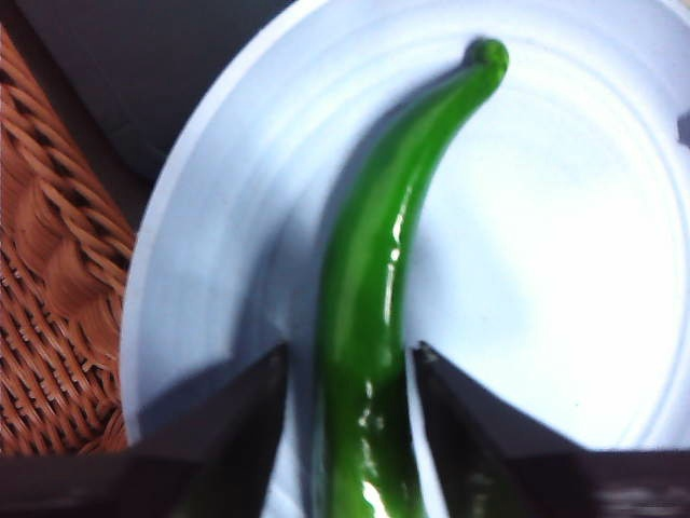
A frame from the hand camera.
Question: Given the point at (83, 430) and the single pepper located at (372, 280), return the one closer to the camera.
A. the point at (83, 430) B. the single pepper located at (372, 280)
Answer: B

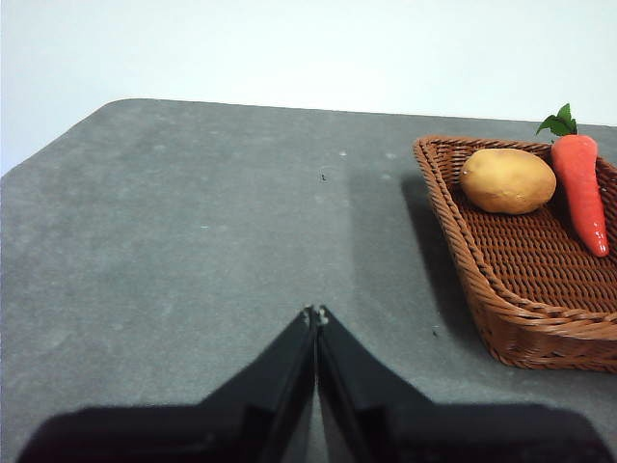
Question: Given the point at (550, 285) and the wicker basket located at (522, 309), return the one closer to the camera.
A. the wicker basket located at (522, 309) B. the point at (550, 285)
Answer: A

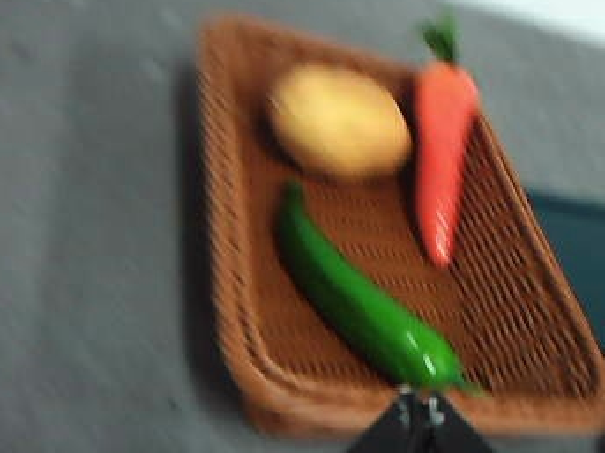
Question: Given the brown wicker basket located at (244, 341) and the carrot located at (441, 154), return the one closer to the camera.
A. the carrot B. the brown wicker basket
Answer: B

